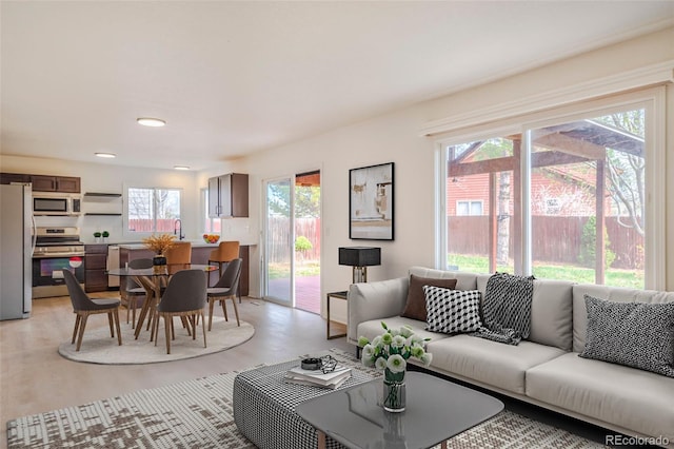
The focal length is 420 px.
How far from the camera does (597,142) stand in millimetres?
3254

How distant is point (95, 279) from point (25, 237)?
234cm

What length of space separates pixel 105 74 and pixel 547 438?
13.9ft

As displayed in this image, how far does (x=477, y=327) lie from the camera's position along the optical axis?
11.0 feet

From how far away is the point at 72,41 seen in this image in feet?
9.65

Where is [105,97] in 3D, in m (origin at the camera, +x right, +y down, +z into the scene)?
(-2.33, -1.28, 4.22)

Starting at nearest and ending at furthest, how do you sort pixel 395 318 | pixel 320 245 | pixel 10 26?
1. pixel 10 26
2. pixel 395 318
3. pixel 320 245

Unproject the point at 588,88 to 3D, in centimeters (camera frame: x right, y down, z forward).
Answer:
(186, -101, 310)

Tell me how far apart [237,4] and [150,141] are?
4628 millimetres

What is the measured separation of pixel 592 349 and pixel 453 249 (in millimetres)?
1783

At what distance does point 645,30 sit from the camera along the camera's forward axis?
2.82 meters

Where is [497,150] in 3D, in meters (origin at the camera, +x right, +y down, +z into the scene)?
(1.50, -0.70, 3.93)

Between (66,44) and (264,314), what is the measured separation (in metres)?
4.10

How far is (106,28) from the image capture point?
276 cm

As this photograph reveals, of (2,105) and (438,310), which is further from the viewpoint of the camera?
(2,105)

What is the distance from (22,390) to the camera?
3.26 metres

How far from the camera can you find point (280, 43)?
3012 mm

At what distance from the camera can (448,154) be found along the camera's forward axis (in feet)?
14.3

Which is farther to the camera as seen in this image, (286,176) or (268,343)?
(286,176)

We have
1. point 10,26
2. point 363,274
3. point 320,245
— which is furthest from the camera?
point 320,245

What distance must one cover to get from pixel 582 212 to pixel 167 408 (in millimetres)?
3451

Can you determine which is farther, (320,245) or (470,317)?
(320,245)

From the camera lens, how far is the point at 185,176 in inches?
388
